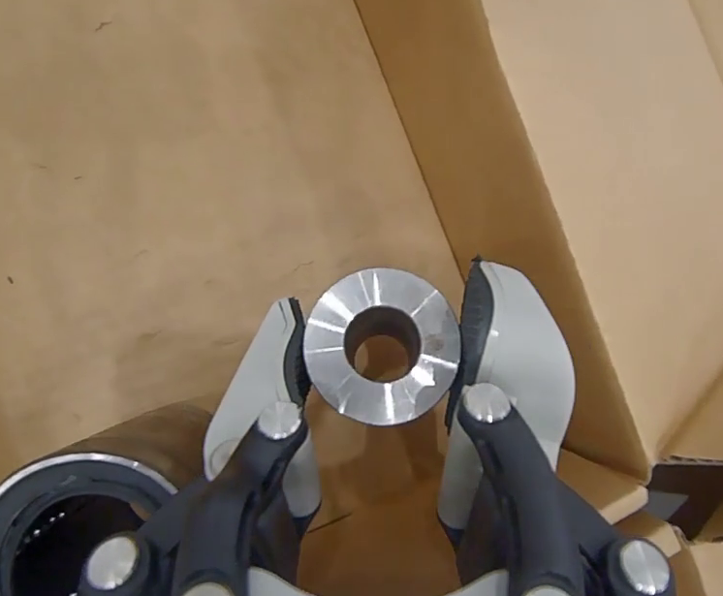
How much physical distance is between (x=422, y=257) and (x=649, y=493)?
0.108 m

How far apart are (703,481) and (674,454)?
0.040ft

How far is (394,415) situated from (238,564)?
0.175ft

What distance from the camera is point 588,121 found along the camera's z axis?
133 mm

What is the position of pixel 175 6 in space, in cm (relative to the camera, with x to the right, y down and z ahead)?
(-7.1, -10.9, 17.6)

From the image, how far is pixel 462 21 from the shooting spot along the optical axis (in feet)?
0.416

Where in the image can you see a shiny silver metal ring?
(419,379)

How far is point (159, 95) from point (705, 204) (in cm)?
21.2

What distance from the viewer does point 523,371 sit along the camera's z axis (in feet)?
0.321

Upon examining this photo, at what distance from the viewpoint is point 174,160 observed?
0.566ft

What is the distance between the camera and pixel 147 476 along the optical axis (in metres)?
0.099

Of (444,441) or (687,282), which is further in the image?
(444,441)

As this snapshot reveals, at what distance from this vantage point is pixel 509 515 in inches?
2.82

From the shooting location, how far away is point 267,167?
17.6cm

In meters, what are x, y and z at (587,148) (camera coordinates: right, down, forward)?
(0.064, -0.043, 0.129)

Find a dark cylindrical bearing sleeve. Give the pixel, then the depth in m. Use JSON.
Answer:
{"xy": [52, 553], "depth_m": 0.105}

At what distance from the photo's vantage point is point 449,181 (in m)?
0.166

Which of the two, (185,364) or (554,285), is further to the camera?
(185,364)

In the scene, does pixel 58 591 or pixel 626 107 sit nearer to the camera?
pixel 58 591
